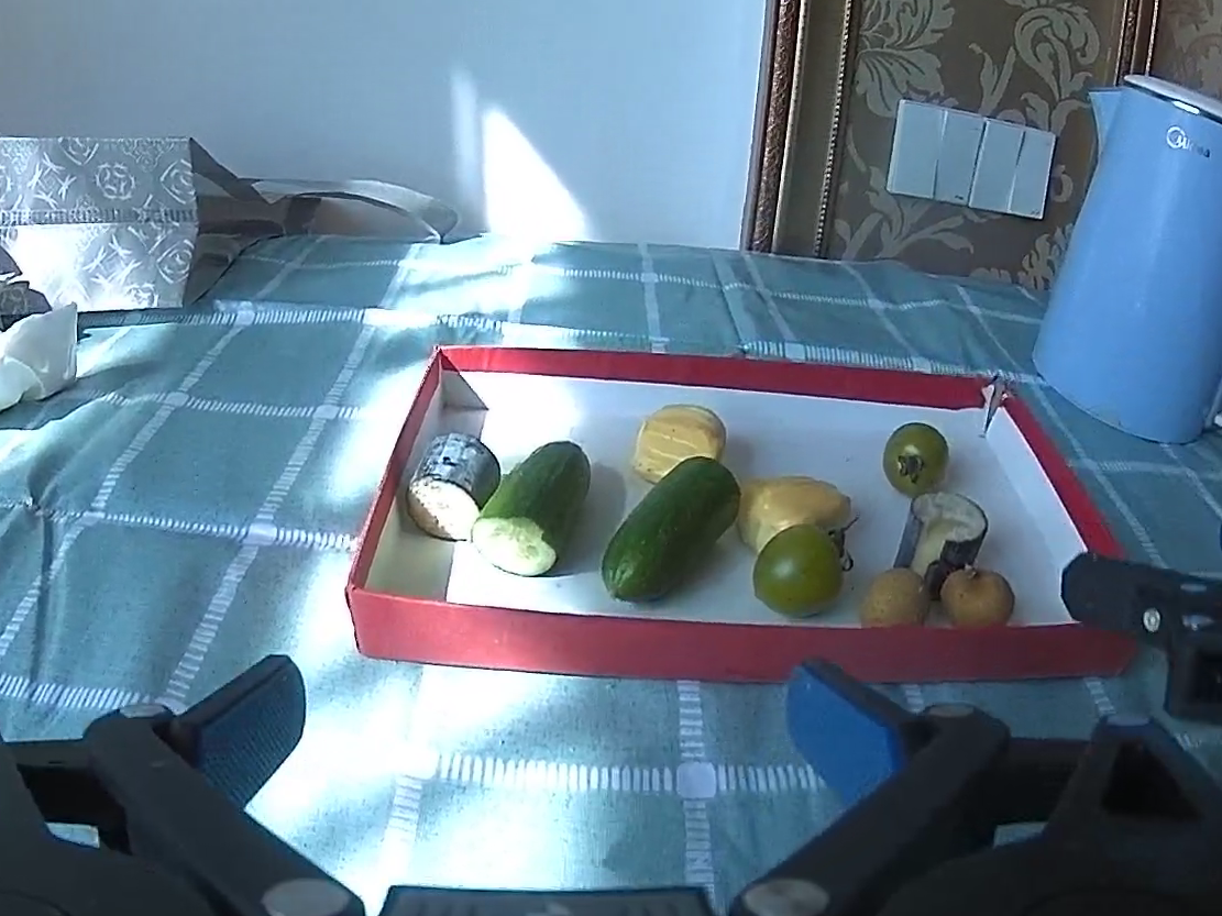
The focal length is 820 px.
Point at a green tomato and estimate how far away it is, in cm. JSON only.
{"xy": [795, 574], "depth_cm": 29.3}
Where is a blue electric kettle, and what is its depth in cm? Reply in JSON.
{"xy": [1144, 341], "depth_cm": 42.7}
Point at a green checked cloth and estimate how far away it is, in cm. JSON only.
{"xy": [135, 534], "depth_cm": 33.2}
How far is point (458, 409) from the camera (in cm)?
43.1
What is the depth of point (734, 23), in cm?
65.3
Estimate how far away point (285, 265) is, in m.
0.590
